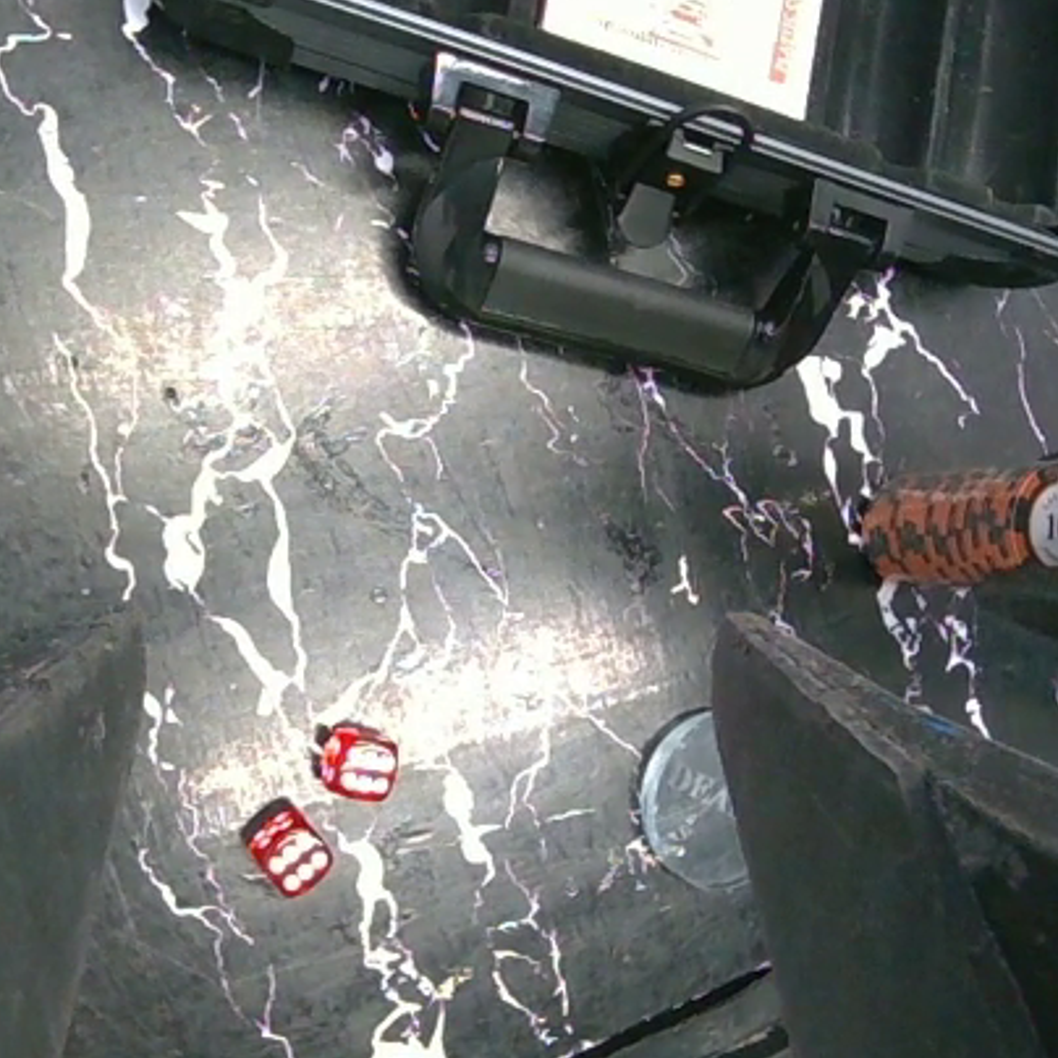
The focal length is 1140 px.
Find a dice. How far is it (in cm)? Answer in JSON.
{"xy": [286, 847], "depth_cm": 30.9}
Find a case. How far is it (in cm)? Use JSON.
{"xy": [349, 11], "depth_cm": 29.1}
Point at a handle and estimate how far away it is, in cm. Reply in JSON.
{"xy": [504, 284], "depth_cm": 33.2}
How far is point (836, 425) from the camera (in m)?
0.390
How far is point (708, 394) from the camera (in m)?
0.375
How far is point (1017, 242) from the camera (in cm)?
35.6
